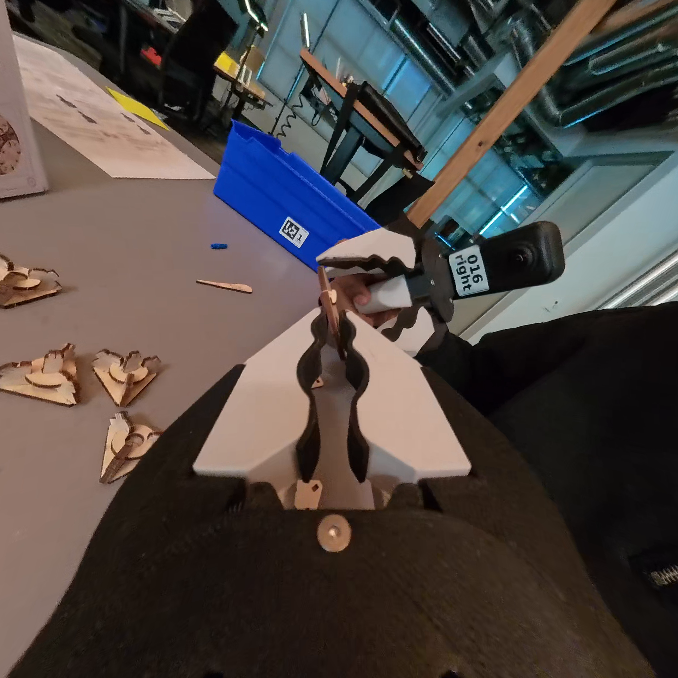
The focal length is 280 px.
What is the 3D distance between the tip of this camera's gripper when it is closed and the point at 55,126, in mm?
391

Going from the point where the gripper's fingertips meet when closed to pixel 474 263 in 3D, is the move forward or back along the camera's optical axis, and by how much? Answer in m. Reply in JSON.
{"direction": "forward", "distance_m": 0.087}

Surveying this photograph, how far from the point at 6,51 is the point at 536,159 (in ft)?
18.220

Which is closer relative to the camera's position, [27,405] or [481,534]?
[481,534]

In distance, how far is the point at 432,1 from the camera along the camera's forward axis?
11.687 ft

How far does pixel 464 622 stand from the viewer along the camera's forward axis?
4.1cm

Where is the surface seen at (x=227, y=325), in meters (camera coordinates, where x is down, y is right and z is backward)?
(-0.012, -0.099, -0.252)

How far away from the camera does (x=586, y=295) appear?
2.587 m

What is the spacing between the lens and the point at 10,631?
0.296ft

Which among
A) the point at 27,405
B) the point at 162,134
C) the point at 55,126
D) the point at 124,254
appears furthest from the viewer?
the point at 162,134

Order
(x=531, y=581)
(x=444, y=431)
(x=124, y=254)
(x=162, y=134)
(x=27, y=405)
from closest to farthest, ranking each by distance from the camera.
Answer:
(x=531, y=581)
(x=444, y=431)
(x=27, y=405)
(x=124, y=254)
(x=162, y=134)

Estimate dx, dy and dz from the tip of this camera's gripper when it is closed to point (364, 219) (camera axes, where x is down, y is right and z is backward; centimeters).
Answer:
(-23.5, 5.4, -44.2)

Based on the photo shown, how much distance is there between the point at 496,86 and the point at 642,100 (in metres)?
1.433

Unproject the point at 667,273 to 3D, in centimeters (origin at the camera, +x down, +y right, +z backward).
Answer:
(-51.9, 261.5, -226.4)

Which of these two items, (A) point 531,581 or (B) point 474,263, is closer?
(A) point 531,581

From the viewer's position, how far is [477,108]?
443.8 centimetres

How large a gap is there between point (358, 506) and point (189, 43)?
2.461m

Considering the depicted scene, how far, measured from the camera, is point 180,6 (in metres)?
2.401

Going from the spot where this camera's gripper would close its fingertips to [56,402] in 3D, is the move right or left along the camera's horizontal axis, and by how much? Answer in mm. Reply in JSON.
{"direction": "left", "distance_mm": 136}

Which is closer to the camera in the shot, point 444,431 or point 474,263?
point 444,431

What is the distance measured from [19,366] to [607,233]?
3.441 meters

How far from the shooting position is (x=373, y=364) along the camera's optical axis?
9.7 centimetres

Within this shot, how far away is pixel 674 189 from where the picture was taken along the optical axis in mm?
2207

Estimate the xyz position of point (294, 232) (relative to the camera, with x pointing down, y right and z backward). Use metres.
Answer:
(-0.167, -0.069, -0.446)

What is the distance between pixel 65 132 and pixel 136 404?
34.1cm

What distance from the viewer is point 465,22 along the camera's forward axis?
3.576 metres

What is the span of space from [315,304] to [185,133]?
122.30 inches
